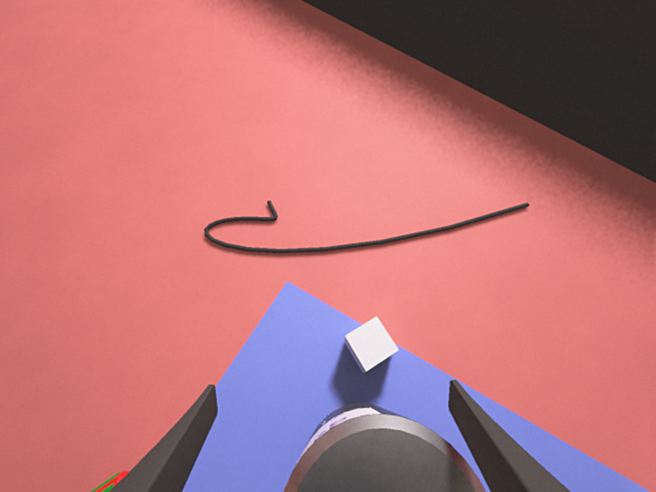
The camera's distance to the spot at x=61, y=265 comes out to 25.9 centimetres.
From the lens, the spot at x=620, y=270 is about 24.4 centimetres away.
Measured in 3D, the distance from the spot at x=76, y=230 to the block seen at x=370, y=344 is 27.9 centimetres.
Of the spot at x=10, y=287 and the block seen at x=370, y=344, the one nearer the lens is the block seen at x=370, y=344.
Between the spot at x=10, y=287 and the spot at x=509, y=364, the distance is 40.1 centimetres.
